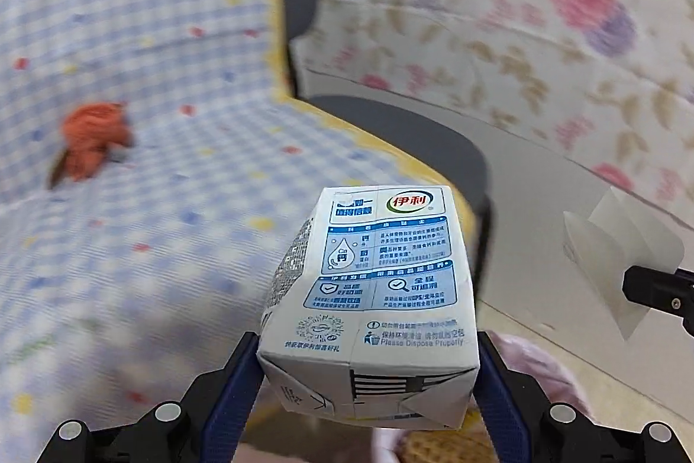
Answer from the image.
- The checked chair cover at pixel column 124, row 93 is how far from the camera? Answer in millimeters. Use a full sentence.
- The checked chair cover at pixel column 124, row 93 has a depth from the camera of 377 millimeters.
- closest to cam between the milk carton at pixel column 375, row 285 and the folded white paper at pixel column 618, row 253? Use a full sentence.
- Between the milk carton at pixel column 375, row 285 and the folded white paper at pixel column 618, row 253, the one that comes first in depth is the milk carton.
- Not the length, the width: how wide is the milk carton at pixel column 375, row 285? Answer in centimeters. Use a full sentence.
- To fit around the milk carton at pixel column 375, row 285, the fingers should spread 7.0 centimeters.
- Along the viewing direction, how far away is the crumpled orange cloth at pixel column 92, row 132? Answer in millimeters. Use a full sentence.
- From the viewpoint of this photo, the crumpled orange cloth at pixel column 92, row 132 is 310 millimeters away.
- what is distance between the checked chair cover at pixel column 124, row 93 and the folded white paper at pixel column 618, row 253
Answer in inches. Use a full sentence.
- A string stretched from the checked chair cover at pixel column 124, row 93 to the folded white paper at pixel column 618, row 253 would measure 21.2 inches.
